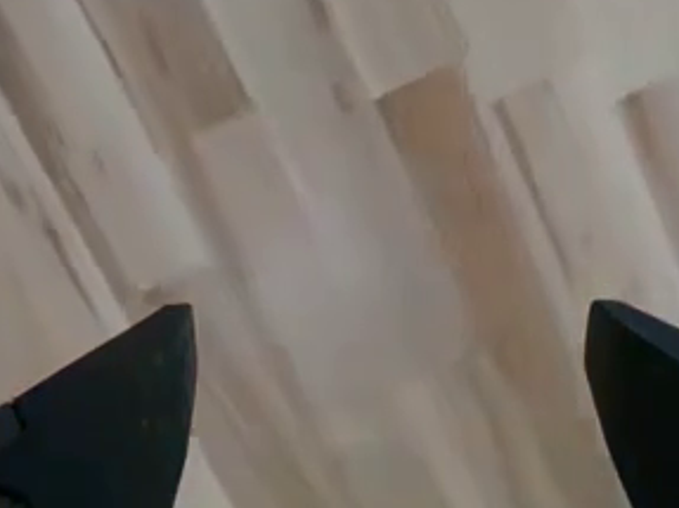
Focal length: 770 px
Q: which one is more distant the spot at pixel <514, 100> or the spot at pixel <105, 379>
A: The spot at pixel <514, 100>
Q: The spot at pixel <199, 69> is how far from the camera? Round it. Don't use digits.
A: Twelve inches
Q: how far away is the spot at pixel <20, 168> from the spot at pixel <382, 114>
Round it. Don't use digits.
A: Six inches
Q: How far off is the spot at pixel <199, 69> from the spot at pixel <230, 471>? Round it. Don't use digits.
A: Seven inches
